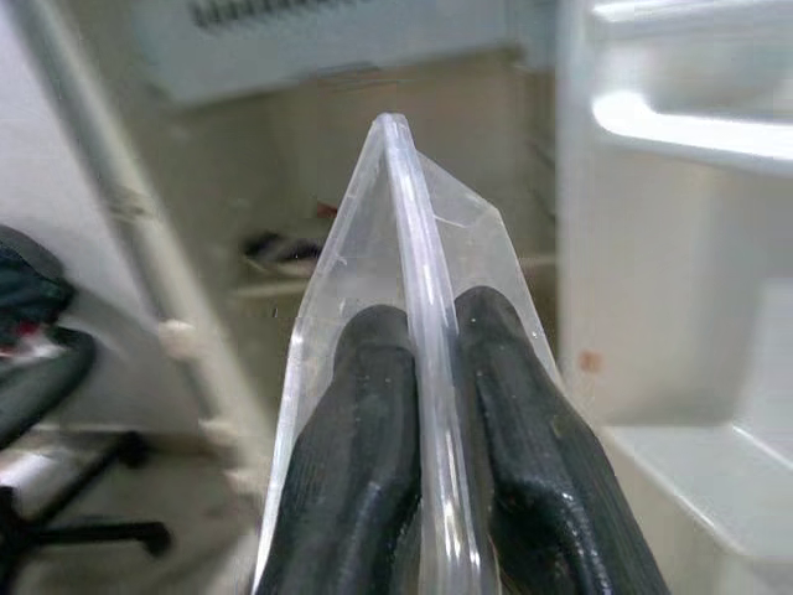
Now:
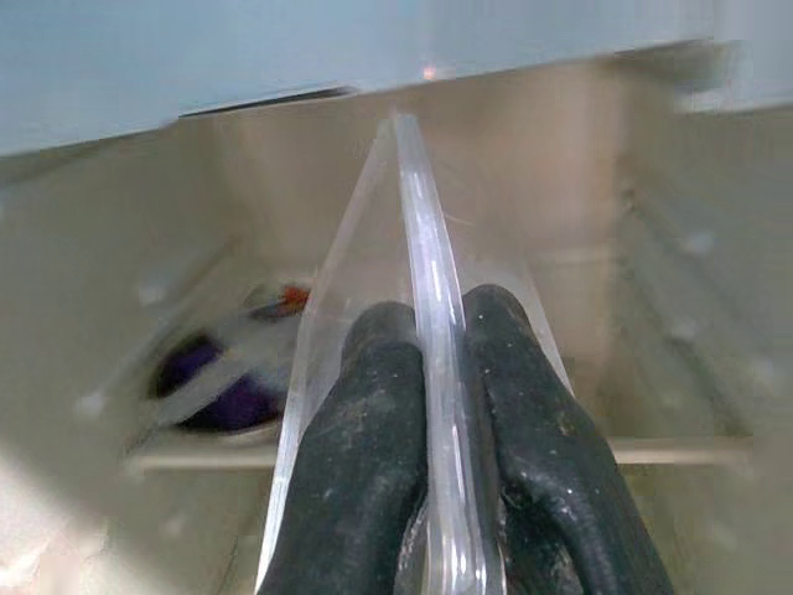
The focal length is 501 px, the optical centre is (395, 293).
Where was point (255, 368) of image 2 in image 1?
[304, 237]
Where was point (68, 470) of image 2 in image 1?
[209, 275]
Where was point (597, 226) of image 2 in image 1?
[510, 169]
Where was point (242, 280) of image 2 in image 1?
[285, 211]
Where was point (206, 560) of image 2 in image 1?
[269, 373]
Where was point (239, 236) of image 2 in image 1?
[283, 184]
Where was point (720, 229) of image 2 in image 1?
[552, 142]
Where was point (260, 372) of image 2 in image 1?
[307, 238]
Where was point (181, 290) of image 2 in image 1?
[254, 205]
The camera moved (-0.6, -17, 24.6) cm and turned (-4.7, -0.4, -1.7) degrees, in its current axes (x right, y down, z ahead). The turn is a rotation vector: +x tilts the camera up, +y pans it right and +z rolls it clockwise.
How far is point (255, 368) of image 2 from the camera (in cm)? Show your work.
In image 1: (304, 237)
Lens distortion: small
Without the rotation = (304, 237) rotated by (4.7, 0.4, 1.7) degrees = (309, 192)
Shift in y = 192 - 368 = -176 px
Pixels from centre = 192 - 293 = -101 px
Depth = (focal length * move down - pixels from centre * move ahead) / shift = (501 * (-17) - (-101) * 24.6) / (-176) = (-8517 - (-2484.6)) / (-176) = -6032.4 / (-176) = 34.3 cm
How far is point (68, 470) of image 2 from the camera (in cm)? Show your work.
In image 1: (209, 275)
Lens distortion: small
Without the rotation = (209, 275) rotated by (4.7, 0.4, 1.7) degrees = (213, 228)
Shift in y = 228 - 470 = -242 px
Pixels from centre = 228 - 293 = -65 px
Depth = (focal length * move down - pixels from centre * move ahead) / shift = (501 * (-17) - (-65) * 24.6) / (-242) = (-8517 - (-1599)) / (-242) = -6918 / (-242) = 28.6 cm
